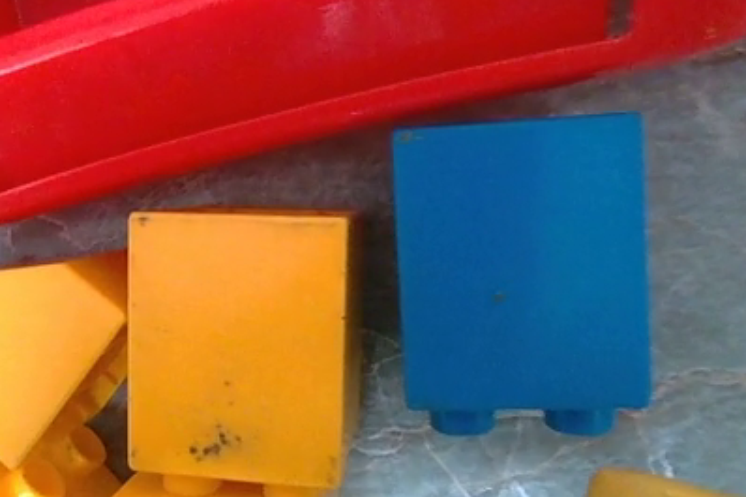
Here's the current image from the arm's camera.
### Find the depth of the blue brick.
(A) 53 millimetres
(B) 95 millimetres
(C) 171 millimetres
B

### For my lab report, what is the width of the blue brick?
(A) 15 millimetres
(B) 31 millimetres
B

